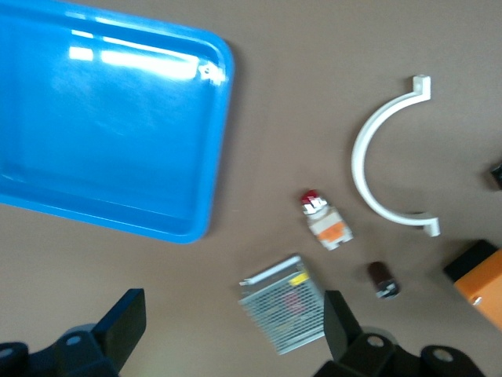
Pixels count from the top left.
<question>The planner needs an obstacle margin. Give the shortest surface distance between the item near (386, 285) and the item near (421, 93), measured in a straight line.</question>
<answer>about 6.7 cm</answer>
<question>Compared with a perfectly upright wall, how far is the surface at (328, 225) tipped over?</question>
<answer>about 88°</answer>
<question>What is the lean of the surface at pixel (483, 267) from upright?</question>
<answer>about 5°</answer>
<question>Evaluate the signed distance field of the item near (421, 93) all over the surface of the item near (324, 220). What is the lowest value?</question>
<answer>about 3.5 cm</answer>
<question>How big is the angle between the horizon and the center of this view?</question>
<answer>about 72°</answer>
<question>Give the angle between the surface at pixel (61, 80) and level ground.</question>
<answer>about 0°</answer>
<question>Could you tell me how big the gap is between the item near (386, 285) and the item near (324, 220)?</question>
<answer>about 6.1 cm</answer>
